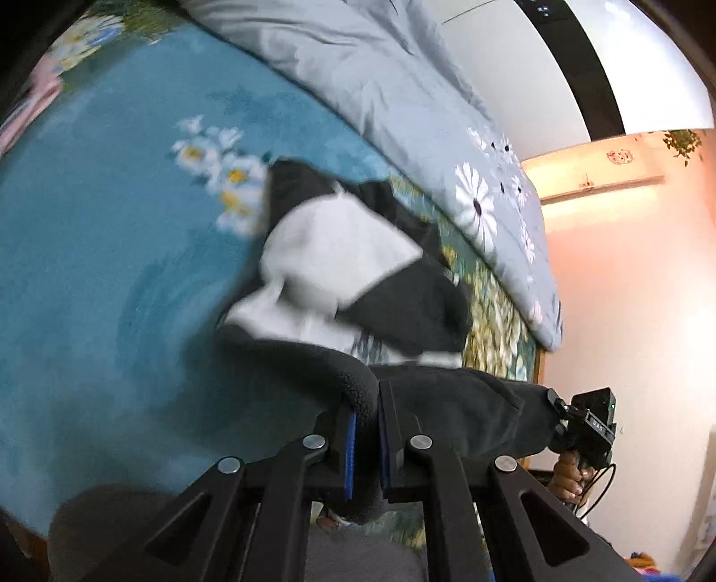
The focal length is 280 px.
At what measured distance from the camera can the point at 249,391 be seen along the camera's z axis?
0.27 meters

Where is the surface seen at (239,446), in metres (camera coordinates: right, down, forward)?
(-0.133, 0.142, 0.251)

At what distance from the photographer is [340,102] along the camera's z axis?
37.2 centimetres

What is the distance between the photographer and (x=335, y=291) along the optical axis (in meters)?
0.28

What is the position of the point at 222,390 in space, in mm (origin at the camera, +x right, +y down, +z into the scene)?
(-145, 79, 252)

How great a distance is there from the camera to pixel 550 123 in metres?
1.09

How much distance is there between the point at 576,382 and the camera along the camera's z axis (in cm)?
148.6

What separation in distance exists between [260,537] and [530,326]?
98.2cm

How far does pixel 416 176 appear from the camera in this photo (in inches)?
18.93

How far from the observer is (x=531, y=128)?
118.1 cm

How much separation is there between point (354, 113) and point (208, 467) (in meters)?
0.56

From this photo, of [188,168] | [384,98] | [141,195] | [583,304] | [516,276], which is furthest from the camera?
[583,304]

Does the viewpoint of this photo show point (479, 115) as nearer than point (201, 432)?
No

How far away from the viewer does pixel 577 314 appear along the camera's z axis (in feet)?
5.51

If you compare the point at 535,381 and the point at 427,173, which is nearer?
the point at 427,173

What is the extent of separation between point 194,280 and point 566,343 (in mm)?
2257

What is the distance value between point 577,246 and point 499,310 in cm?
206.6
